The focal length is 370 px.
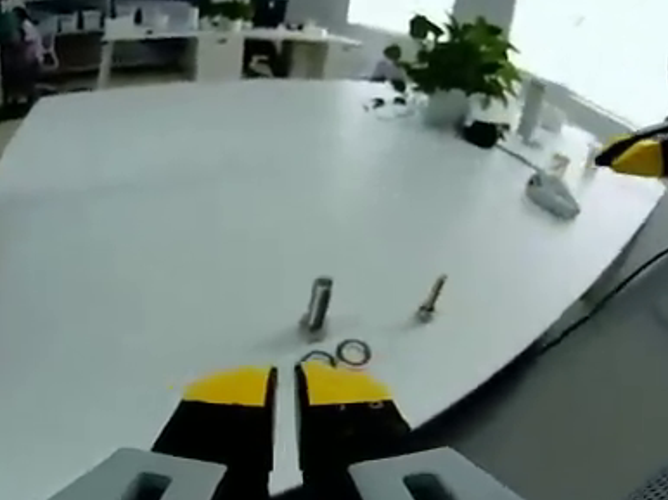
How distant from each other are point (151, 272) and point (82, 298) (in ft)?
0.29

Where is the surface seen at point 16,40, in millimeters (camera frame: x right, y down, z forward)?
(-3312, -2143, 2295)

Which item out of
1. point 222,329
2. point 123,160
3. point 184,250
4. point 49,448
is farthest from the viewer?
point 123,160

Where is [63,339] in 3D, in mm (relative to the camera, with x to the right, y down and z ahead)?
(-259, 99, 283)

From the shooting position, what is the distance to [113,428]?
0.775 ft

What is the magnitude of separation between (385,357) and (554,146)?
4.125 feet

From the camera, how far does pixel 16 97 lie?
2.65 meters

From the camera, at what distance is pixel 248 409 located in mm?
83

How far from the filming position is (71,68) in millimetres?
3658

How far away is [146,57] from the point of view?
407.0cm

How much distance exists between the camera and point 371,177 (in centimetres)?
67.5

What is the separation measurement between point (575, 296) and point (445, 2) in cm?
344.8

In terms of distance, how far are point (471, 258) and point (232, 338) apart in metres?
0.35

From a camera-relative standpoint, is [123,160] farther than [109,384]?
Yes

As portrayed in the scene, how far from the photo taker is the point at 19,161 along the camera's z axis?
1.672ft

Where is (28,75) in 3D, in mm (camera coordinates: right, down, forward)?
(-3333, -1855, 2652)

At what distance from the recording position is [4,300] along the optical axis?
0.941ft

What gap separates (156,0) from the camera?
3.93 m

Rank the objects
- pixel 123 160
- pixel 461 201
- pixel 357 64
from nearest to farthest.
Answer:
pixel 123 160
pixel 461 201
pixel 357 64

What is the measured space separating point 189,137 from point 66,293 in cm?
47.4

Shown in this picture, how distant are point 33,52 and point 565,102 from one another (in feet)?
16.73

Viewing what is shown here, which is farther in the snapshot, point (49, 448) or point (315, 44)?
point (315, 44)

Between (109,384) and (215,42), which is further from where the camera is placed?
(215,42)
